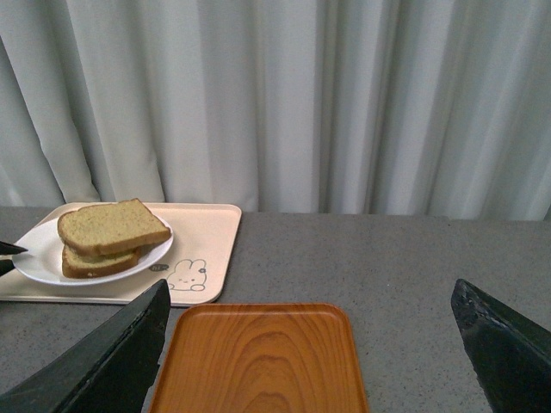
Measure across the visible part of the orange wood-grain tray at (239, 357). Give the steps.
Actual size ≈ 21.9 cm
Opposite edges: (165, 358), (356, 358)
Size in the image = 356 − 165 = 191 px
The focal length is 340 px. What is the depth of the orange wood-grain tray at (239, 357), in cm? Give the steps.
Distance = focal length × actual size ÷ size in the image = 340 × 21.9 ÷ 191 = 39.0 cm
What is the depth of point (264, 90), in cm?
58.1
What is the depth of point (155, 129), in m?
0.616
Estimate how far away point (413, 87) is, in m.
0.571
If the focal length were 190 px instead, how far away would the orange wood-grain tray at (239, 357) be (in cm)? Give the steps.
Distance = focal length × actual size ÷ size in the image = 190 × 21.9 ÷ 191 = 21.8 cm
